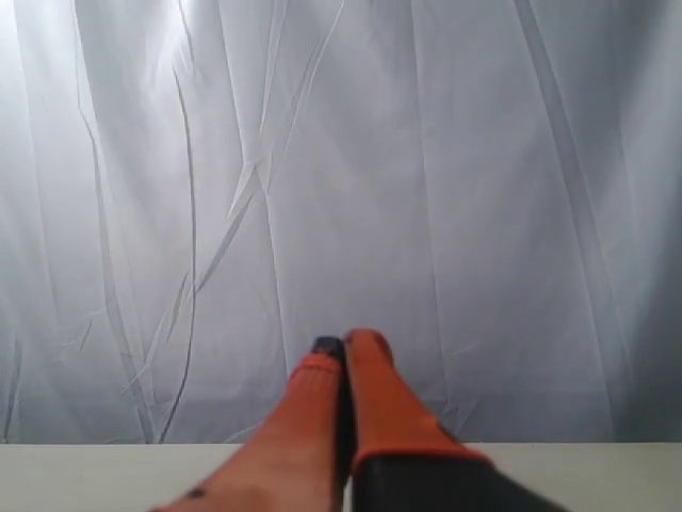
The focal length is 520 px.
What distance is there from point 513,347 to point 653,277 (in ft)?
0.678

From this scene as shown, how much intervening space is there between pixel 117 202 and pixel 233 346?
300 millimetres

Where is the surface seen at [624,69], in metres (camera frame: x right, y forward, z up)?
(0.371, 0.689, 0.212)

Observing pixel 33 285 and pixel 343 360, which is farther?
pixel 33 285

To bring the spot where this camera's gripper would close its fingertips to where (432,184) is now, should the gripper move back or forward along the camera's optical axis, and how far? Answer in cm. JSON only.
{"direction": "forward", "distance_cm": 63.4}

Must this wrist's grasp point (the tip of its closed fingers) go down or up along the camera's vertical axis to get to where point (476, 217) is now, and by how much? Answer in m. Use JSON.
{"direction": "up", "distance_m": 0.057}

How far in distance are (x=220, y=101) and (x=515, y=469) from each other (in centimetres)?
63.3

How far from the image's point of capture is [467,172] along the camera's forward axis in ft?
2.435

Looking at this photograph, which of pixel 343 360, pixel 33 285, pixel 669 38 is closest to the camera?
pixel 343 360

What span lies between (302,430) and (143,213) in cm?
83.7

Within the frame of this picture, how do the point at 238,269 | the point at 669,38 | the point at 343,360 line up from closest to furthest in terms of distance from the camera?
the point at 343,360
the point at 669,38
the point at 238,269

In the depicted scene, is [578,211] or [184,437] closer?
[578,211]

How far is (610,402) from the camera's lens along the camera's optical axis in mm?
740

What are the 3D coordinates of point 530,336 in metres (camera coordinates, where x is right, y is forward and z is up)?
(0.272, 0.753, -0.147)

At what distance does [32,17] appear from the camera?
32.85 inches

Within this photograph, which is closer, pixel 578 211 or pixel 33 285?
pixel 578 211

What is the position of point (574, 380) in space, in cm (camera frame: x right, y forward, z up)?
(33.2, 74.7, -20.7)

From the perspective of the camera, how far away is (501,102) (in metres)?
0.721

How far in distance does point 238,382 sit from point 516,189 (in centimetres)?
52.5

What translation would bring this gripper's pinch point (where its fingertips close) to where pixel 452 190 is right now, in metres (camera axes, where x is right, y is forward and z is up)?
(0.159, 0.630, 0.095)

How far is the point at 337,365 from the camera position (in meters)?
0.100

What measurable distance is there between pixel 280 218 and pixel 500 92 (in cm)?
36.3

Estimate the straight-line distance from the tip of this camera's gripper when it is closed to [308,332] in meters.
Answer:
0.713

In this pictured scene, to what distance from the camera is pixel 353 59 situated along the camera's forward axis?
0.749 metres

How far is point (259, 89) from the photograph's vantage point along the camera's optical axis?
782mm

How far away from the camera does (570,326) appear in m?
0.741

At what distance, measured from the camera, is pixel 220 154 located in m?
0.810
